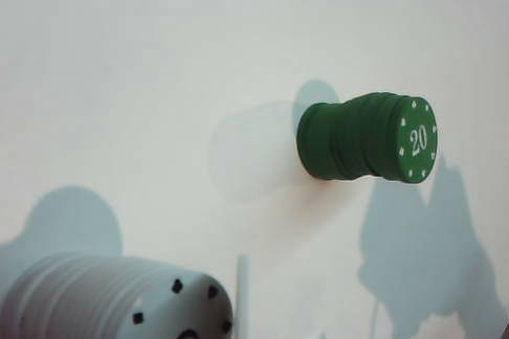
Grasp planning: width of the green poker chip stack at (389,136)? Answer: ~0.037 meters.
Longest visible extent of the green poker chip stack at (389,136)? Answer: ~0.065 meters.
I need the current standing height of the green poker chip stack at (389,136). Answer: ~0.055 meters.
